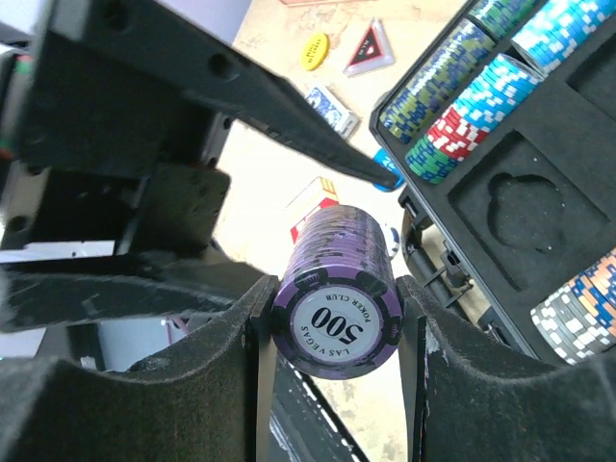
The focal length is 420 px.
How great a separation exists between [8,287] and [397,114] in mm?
288

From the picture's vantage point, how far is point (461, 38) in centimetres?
30.7

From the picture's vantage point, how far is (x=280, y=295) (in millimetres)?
122

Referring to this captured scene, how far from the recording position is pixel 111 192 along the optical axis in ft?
0.562

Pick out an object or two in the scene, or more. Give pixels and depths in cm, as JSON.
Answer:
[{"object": "open case", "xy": [601, 144], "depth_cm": 23.1}]

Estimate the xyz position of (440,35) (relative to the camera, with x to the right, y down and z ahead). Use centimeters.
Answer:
(11.0, -16.2, 33.8)

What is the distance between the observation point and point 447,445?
3.04 inches

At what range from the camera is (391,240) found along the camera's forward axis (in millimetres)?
394

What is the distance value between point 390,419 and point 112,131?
32.2 centimetres

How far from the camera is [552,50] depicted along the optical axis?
10.06 inches

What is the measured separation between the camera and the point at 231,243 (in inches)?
24.48

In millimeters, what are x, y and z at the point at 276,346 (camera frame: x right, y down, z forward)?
(-10, 37, 132)

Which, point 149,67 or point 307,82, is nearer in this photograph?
point 149,67

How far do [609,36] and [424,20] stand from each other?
0.221 meters

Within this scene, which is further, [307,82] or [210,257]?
[307,82]

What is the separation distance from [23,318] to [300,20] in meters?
0.582

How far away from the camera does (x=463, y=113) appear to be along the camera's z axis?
29.0 cm

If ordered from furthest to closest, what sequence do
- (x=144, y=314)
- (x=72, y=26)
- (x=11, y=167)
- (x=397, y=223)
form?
(x=397, y=223)
(x=144, y=314)
(x=11, y=167)
(x=72, y=26)
